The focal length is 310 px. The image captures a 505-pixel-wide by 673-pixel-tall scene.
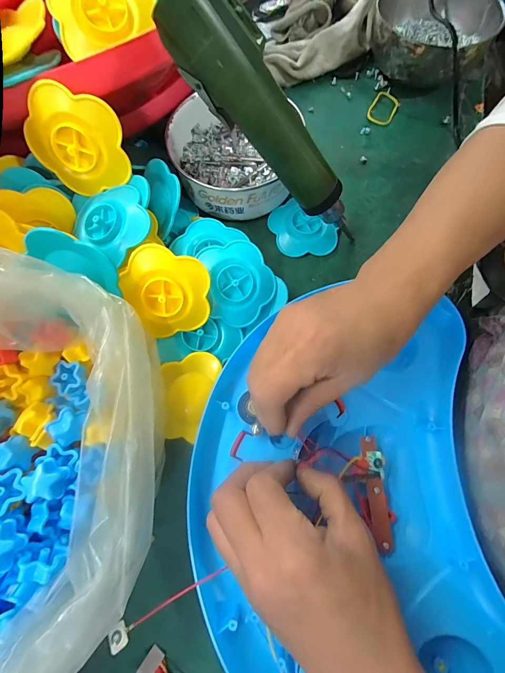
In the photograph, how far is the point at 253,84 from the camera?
218 millimetres

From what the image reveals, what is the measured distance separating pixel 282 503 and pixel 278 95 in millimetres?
282

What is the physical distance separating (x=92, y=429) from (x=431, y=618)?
0.896 feet

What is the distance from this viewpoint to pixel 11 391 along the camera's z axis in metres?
0.22

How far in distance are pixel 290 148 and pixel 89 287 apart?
195 millimetres

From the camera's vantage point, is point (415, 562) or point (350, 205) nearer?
point (415, 562)

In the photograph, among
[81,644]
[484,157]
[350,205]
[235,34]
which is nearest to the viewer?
[81,644]

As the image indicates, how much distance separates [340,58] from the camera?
0.41 meters

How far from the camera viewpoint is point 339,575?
0.508 ft

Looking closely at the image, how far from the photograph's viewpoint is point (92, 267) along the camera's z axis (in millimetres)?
233

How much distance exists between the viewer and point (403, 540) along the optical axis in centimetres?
23.1

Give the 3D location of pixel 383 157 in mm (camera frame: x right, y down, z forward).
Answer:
(163, -224, 381)

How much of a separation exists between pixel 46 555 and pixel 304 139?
34.9cm

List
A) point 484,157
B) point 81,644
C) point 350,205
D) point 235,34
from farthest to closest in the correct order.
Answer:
point 350,205 > point 484,157 > point 235,34 > point 81,644

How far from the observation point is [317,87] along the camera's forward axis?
0.41 meters

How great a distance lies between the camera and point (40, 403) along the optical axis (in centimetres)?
21.9

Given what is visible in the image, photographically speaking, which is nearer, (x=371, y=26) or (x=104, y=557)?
(x=104, y=557)

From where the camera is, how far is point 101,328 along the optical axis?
0.21m

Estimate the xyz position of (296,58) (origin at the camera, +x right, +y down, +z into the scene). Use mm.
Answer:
(57, -359, 393)

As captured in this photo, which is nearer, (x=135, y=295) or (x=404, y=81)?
(x=135, y=295)

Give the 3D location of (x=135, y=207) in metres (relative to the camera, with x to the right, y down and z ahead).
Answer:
(-0.100, -0.110, 0.260)

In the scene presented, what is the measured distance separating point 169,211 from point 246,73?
12.9 centimetres

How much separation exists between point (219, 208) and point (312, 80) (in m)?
0.25
